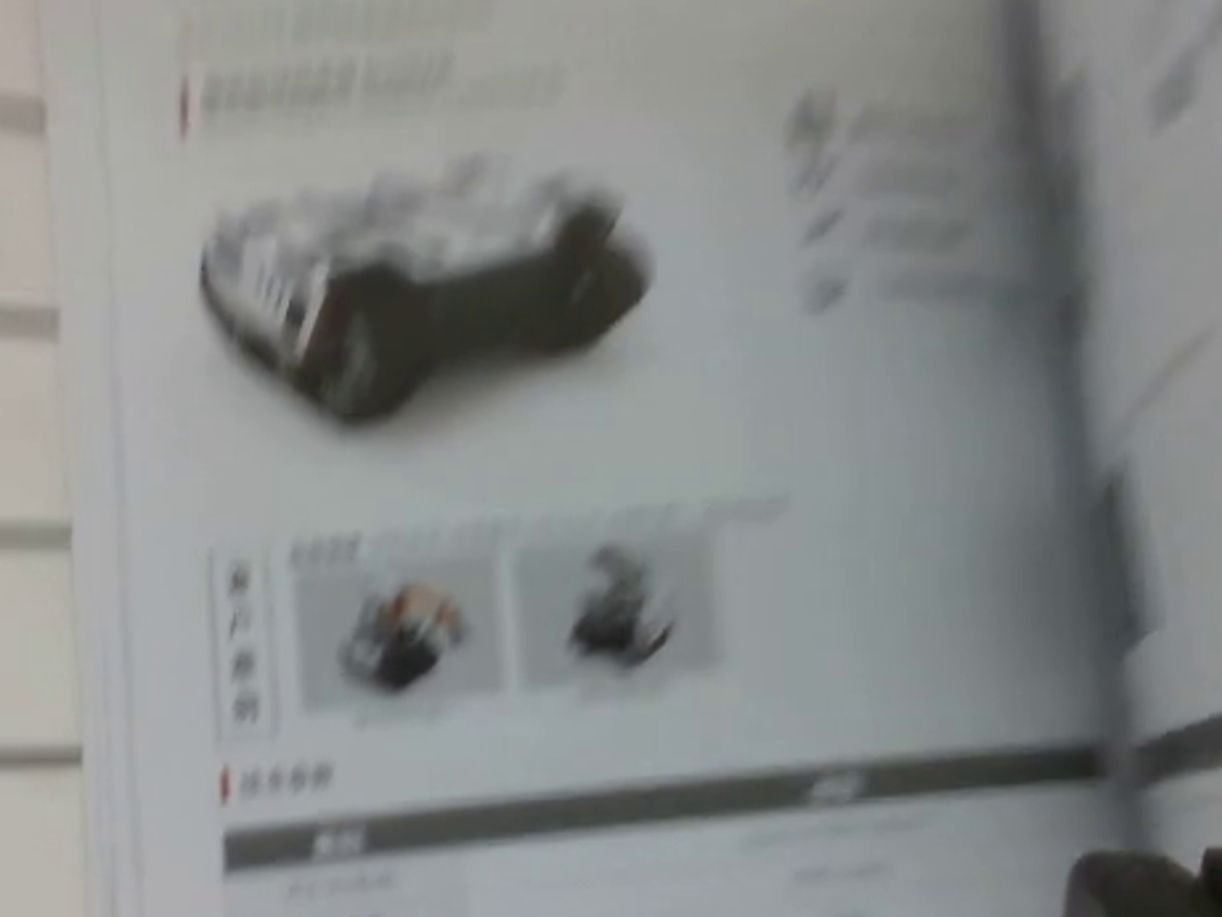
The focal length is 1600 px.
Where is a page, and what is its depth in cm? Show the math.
Position in the image: (592, 650)
Endpoints: (78, 579), (1076, 523)
Apparent size = √((1076 − 78)² + (579 − 523)²) = 1000 px
Real size ≈ 21.5 cm
Depth = focal length × real size / apparent size = 1600 × 21.5 / 1000 = 34.4 cm
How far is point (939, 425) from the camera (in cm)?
35.4
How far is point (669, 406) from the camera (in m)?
0.334
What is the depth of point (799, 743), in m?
0.326
